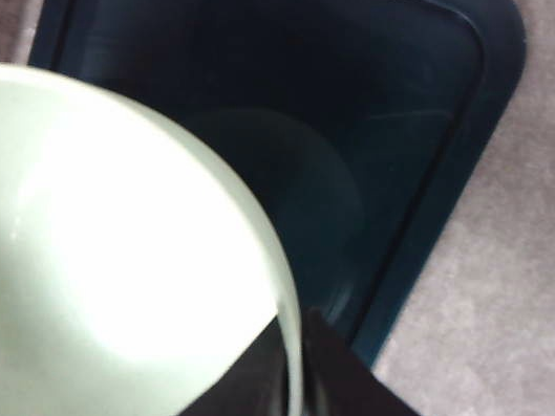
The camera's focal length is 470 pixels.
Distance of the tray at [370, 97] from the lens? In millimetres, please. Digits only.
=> 151
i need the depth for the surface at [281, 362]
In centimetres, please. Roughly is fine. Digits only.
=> 10
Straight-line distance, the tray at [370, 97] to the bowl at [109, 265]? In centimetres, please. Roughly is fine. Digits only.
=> 10
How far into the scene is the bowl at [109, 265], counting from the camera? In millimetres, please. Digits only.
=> 156
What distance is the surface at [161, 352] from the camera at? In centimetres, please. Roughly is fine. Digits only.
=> 16
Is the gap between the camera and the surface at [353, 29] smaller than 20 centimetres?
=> Yes.
